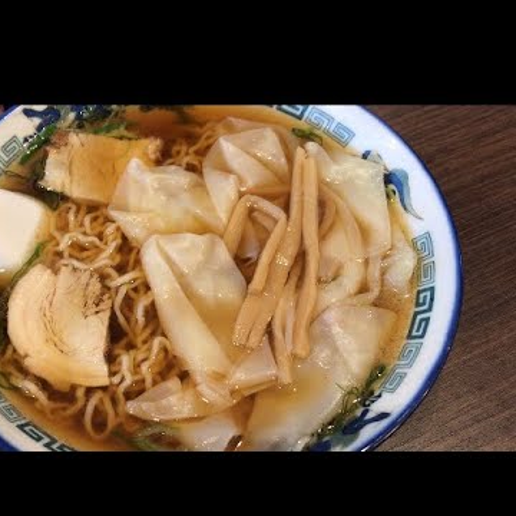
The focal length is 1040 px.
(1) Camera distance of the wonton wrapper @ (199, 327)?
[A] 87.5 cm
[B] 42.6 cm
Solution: B
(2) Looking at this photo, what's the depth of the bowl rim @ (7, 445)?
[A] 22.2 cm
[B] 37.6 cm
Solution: B
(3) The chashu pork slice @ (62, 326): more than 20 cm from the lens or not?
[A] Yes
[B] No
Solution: A
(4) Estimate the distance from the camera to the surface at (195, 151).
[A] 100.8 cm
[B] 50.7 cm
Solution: B
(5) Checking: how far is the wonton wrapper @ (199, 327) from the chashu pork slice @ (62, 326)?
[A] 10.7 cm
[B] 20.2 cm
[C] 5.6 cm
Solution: C
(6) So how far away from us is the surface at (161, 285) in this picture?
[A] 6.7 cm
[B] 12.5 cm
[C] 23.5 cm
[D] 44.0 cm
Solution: D
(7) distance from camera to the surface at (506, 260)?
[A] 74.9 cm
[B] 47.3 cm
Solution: B
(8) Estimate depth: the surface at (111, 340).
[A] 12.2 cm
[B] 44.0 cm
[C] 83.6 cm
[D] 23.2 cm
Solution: B
